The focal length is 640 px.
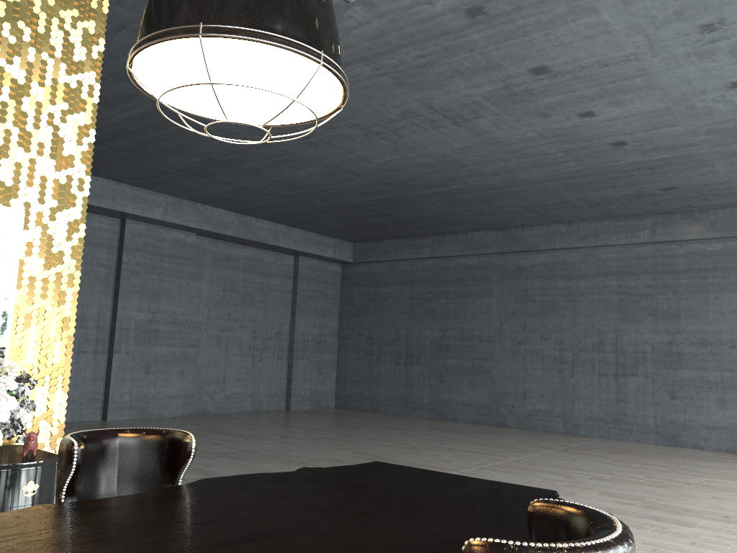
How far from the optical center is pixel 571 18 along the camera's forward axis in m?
5.42

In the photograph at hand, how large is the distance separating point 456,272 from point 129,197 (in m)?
7.39

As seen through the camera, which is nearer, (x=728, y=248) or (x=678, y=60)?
(x=678, y=60)

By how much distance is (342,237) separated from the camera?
1622cm

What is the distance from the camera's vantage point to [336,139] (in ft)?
28.7

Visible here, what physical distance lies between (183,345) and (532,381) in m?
7.37

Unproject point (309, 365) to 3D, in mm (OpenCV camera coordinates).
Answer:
(-1498, 2405, 16097)

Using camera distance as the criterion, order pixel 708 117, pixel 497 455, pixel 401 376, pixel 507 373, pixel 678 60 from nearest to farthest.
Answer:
pixel 678 60, pixel 708 117, pixel 497 455, pixel 507 373, pixel 401 376

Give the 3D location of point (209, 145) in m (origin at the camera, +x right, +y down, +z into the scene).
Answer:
(-2.31, -1.81, 9.25)

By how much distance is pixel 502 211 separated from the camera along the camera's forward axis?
12551 millimetres

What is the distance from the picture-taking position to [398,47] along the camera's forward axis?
6065 mm

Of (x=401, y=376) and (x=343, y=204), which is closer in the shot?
(x=343, y=204)

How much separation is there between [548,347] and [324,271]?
6148 mm

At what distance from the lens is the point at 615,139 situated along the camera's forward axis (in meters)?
8.28

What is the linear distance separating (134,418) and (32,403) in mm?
8781

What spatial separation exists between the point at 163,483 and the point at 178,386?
11081mm

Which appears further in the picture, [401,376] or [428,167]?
[401,376]

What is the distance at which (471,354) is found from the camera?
47.7 ft

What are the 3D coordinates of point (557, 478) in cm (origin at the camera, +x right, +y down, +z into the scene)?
(236, 260, 798)

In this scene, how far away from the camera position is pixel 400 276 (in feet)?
52.6

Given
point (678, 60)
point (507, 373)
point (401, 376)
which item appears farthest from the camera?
point (401, 376)

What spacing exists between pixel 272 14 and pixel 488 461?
8.46 metres

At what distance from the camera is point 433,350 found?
15.1m
